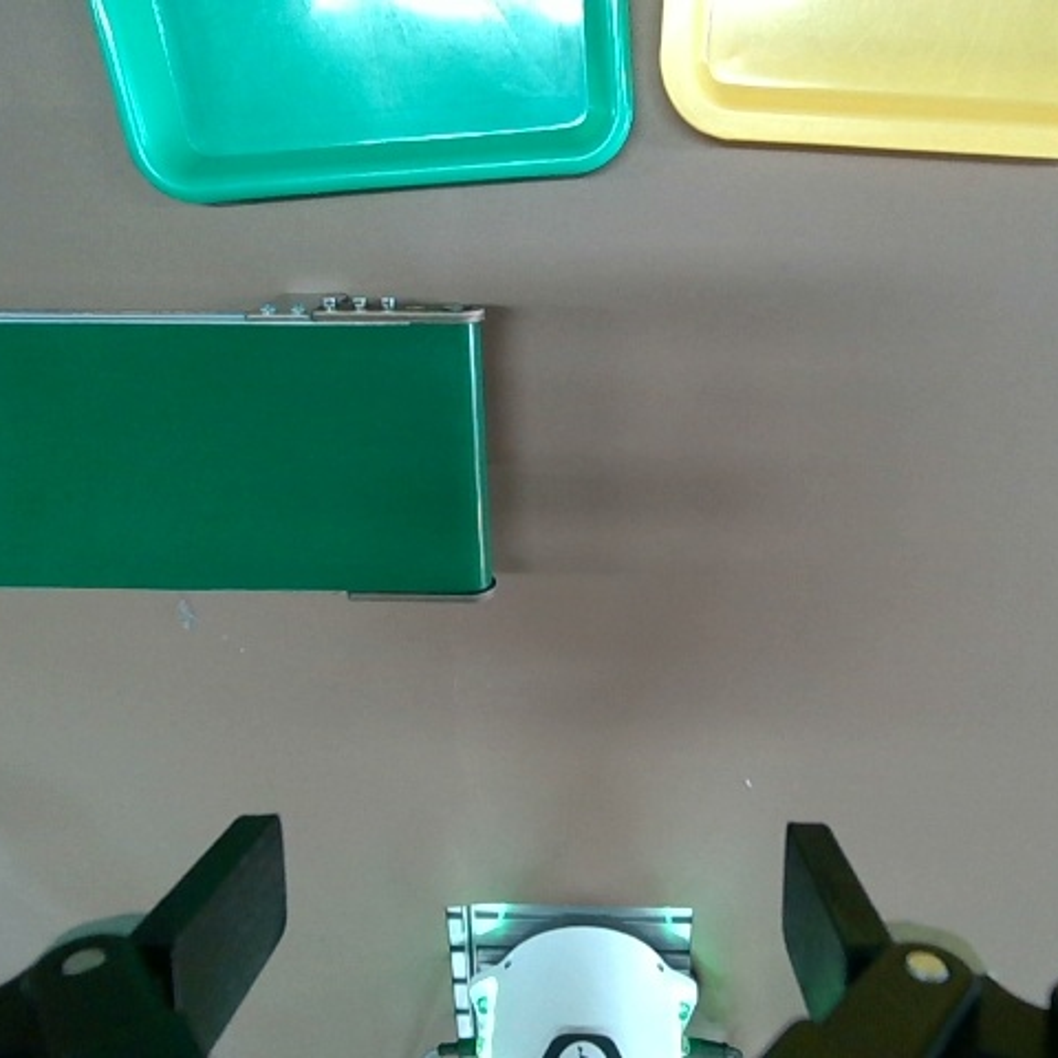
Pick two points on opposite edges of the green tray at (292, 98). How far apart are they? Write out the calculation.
Actual size ≈ 25.1 cm
Edge pixels: (120, 101), (631, 101)
Apparent size = 631 - 120 = 511 px
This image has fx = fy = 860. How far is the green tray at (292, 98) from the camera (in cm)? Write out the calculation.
Distance from the camera = focal length · actual size / apparent size = 860 · 25.1 / 511 = 42.2 cm
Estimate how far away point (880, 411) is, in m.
0.502
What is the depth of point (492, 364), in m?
0.493
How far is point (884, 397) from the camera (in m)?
0.499
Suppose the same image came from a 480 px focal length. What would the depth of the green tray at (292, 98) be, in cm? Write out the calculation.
Distance from the camera = focal length · actual size / apparent size = 480 · 25.1 / 511 = 23.6 cm
